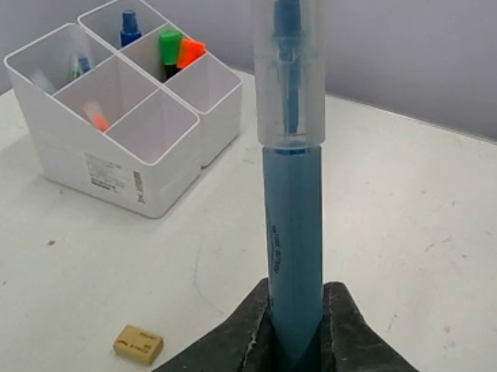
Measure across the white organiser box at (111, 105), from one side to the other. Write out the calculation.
Physical span ~ 18.0 cm
Edges: (46, 176), (158, 56)
Apparent span = sqrt((158 - 46)**2 + (176 - 56)**2) = 164 px
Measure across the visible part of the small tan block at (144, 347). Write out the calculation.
Physical span ~ 3.6 cm
Edges: (118, 337), (159, 354)
Apparent span = sqrt((159 - 118)**2 + (354 - 337)**2) = 44 px
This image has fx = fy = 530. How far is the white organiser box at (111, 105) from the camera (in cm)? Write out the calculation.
Depth = focal length * physical span / apparent span = 530 * 18.0 / 164 = 58.2 cm
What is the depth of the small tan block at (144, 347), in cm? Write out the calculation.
Depth = focal length * physical span / apparent span = 530 * 3.6 / 44 = 43.4 cm
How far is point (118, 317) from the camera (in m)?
0.45
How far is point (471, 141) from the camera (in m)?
0.71
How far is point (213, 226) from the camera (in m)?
0.54
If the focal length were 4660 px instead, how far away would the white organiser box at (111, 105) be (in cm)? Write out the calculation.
Depth = focal length * physical span / apparent span = 4660 * 18.0 / 164 = 511.5 cm
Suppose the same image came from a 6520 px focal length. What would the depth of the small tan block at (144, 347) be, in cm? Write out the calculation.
Depth = focal length * physical span / apparent span = 6520 * 3.6 / 44 = 533.5 cm
